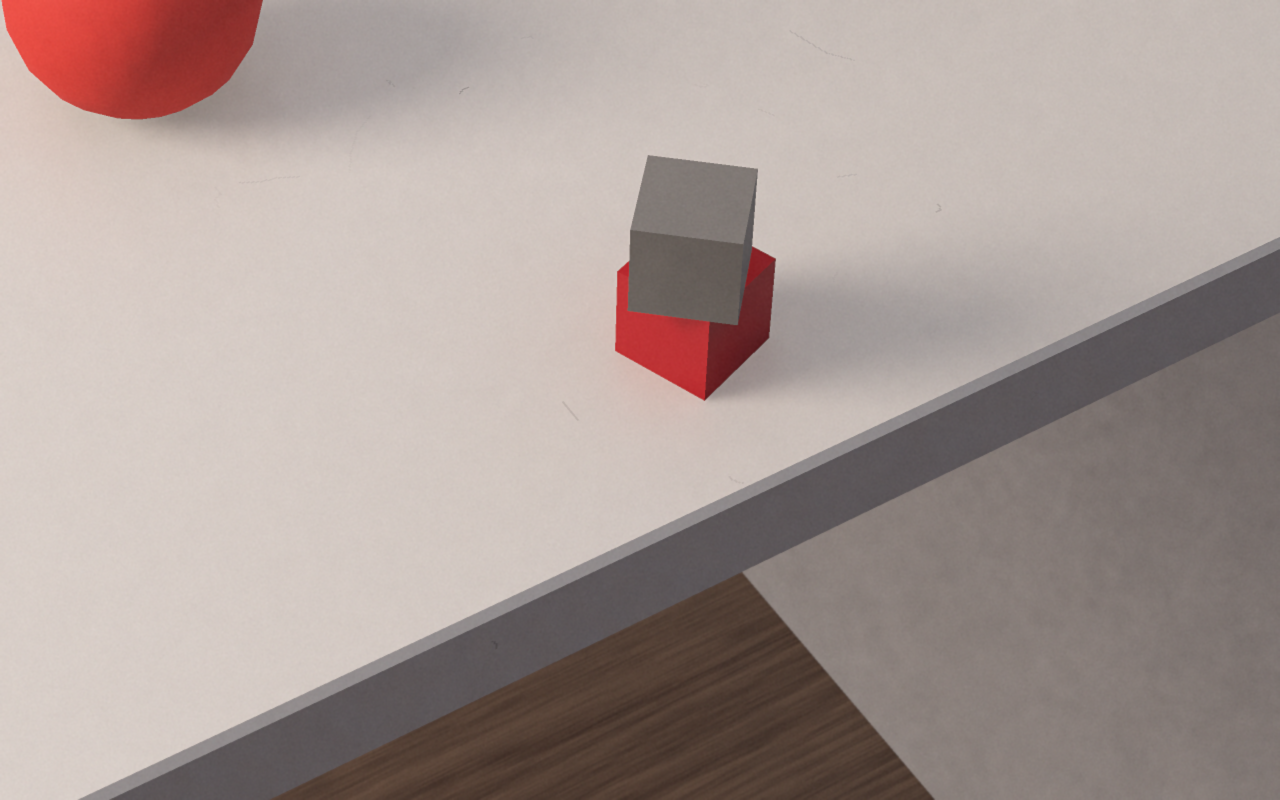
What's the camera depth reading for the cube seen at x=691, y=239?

613mm

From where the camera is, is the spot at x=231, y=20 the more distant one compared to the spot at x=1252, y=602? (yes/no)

no

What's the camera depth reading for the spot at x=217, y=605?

604mm

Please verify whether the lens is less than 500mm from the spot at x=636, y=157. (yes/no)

no

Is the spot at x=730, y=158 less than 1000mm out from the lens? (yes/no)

yes

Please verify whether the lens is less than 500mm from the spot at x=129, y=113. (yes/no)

no

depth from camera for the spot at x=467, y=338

663mm

